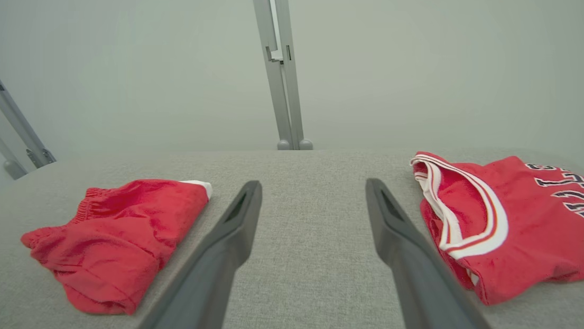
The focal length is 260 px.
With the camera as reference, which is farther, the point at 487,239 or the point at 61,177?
the point at 61,177

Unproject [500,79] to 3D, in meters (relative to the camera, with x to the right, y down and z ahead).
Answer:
(0.493, -0.202, 0.583)

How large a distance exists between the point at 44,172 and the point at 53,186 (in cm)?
11.3

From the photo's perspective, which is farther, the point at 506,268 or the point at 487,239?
the point at 487,239

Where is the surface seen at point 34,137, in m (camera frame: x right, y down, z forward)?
(-0.996, -0.105, 1.010)

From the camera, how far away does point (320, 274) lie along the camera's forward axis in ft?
0.815

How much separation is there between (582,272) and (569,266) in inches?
1.19

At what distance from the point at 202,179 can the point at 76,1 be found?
690 millimetres

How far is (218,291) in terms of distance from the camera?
0.223 feet

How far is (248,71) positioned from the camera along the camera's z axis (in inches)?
27.81

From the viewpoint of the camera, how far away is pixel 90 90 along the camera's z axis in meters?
0.844

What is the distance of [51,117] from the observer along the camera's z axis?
941 millimetres

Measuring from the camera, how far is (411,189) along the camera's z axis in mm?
336

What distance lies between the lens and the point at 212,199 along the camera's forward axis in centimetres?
36.8

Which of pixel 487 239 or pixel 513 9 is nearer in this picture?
pixel 487 239

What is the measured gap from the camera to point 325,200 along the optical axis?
13.26 inches

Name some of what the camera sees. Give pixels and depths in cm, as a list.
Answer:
- garment [115,236]: 25.7 cm
- jersey [527,226]: 22.8 cm

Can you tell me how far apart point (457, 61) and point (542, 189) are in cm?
42.4
